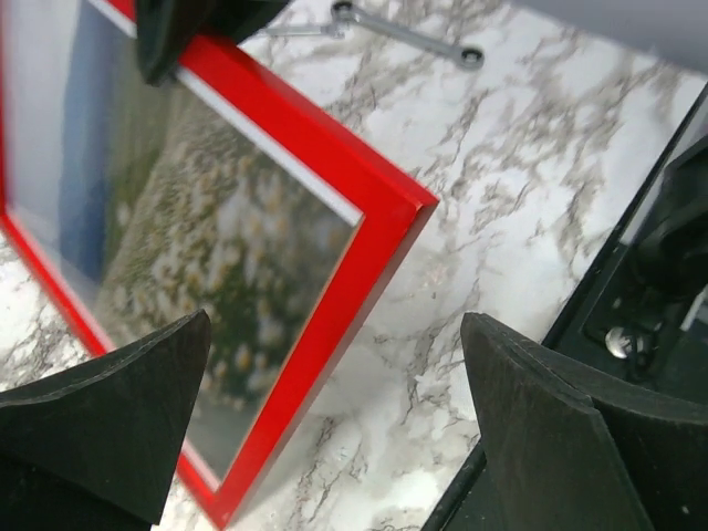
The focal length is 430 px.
<question>Does the camera see point (x=83, y=462) from a shorter distance than point (x=402, y=45)? Write 1 for yes and 0 for no.</question>
<answer>1</answer>
<question>Give me the depth of point (x=236, y=204). [inches]</question>
<answer>9.3</answer>
<question>Out of point (x=106, y=194) and point (x=330, y=467), which one is the farther away?</question>
<answer>point (x=330, y=467)</answer>
<question>Please estimate how far point (x=83, y=462) lies from point (x=106, y=194). [inches]</question>
<answer>11.5</answer>
<question>how far away is point (x=564, y=81) from the camera in this shot
[inches]</question>
<answer>20.7</answer>
